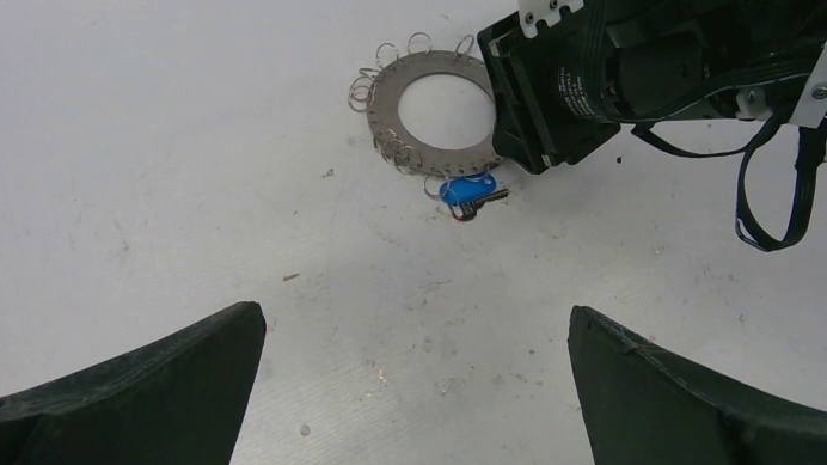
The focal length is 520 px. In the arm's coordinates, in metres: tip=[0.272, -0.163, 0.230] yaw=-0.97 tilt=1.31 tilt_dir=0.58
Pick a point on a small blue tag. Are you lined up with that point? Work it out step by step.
Small blue tag: pixel (467, 188)
Going straight down, the gripper lands at: (394, 415)
Offset right in the picture ≈ 0.052 m
Offset up in the picture ≈ 0.179 m
Picture right, in the arm's axes = (cos(yaw), sin(yaw)) = (cos(-0.97), sin(-0.97)) = (0.565, -0.825)
Picture up, in the arm's axes = (-sin(yaw), cos(yaw)) = (0.825, 0.565)
Move = offset right · picture right + offset up · picture up = 0.052 · (0.565, -0.825) + 0.179 · (0.825, 0.565) = (0.177, 0.058) m
Target = tip + move = (0.272, -0.163) + (0.177, 0.058) = (0.449, -0.105) m
Length of the move = √(0.177² + 0.058²) = 0.186 m
Lined up (within 0.02 m)? 0.186 ≥ 0.02, so no
